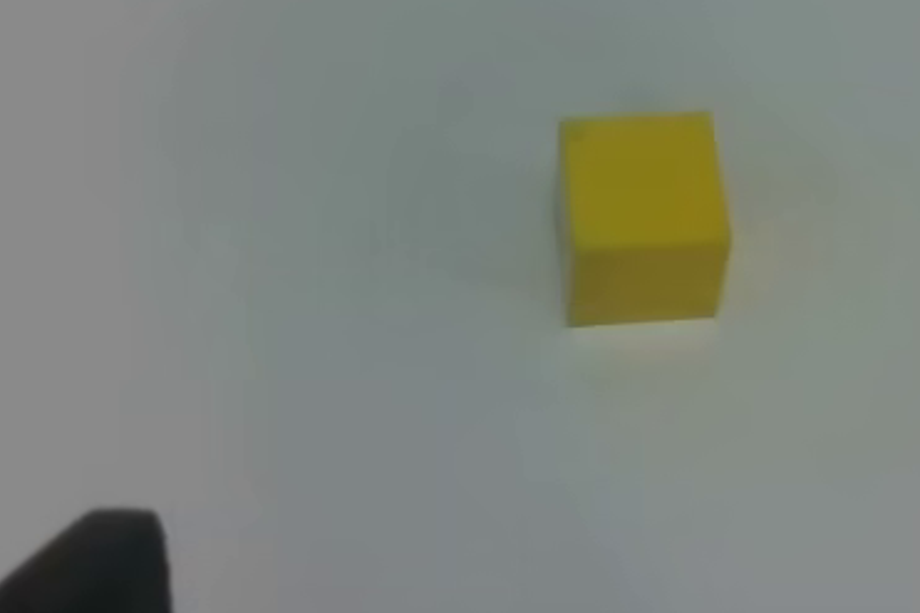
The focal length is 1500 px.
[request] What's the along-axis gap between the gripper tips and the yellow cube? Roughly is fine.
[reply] 9 inches
